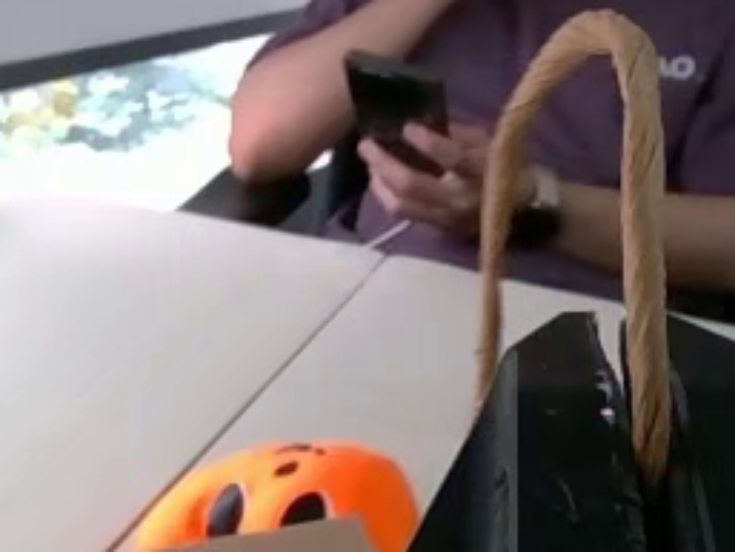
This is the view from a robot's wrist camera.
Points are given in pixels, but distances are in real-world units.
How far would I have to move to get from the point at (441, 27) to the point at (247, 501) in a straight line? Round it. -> About 73 cm, straight-line.
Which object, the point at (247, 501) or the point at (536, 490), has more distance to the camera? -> The point at (247, 501) lies farther out.
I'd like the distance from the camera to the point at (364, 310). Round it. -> 60 cm or so.
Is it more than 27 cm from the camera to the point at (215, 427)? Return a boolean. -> true
